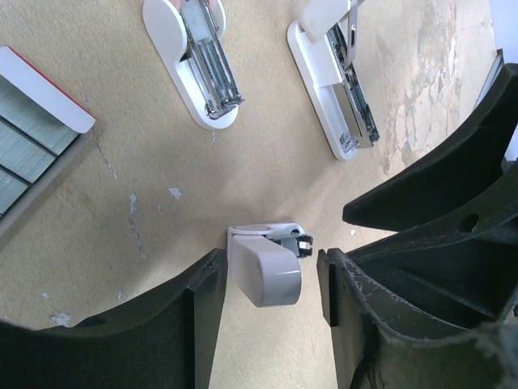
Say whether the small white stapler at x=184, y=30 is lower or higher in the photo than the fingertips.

higher

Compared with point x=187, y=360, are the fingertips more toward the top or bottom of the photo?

top

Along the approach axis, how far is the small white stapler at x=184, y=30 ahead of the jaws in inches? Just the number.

2.8

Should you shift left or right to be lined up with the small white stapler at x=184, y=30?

left

